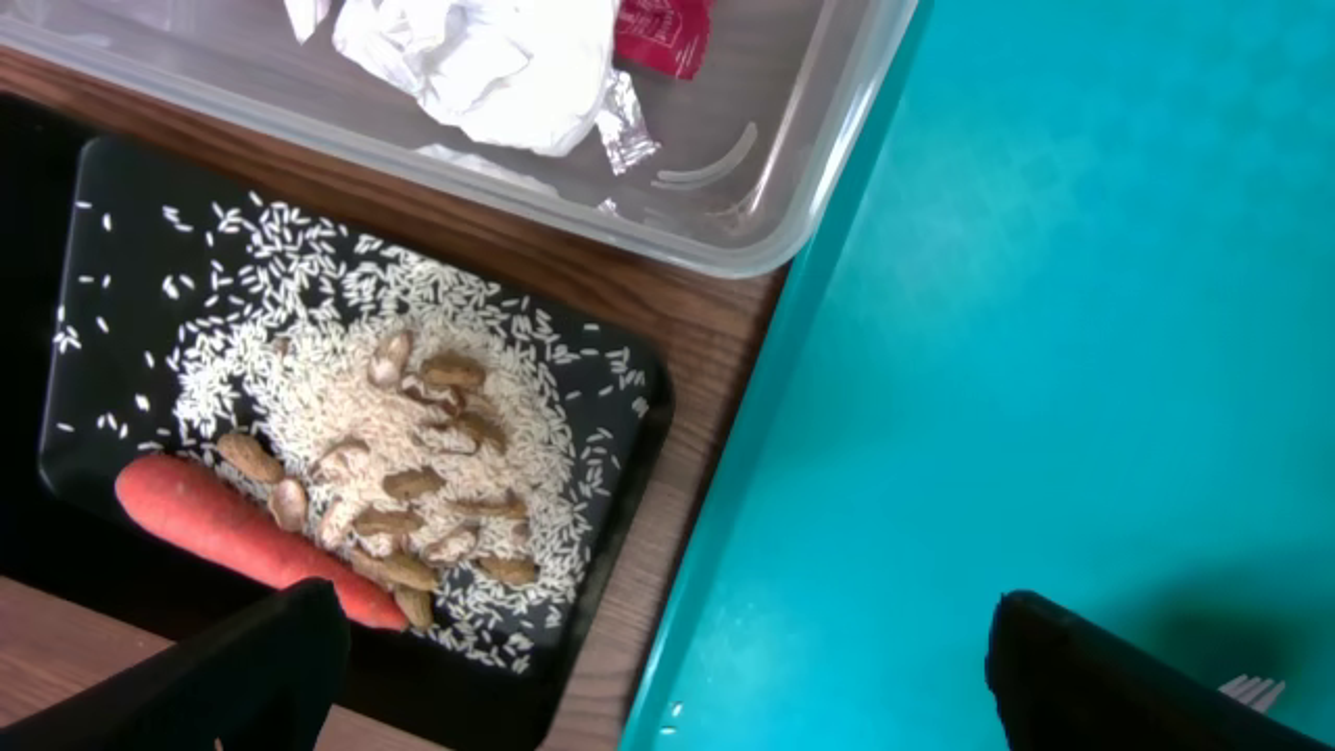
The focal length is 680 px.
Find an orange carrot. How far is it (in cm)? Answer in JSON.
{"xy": [178, 501], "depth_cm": 27.8}
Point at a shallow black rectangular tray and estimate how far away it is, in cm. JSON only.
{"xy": [76, 551], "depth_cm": 29.9}
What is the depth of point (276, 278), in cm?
27.3
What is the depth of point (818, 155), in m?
0.15
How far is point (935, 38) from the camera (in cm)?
23.3
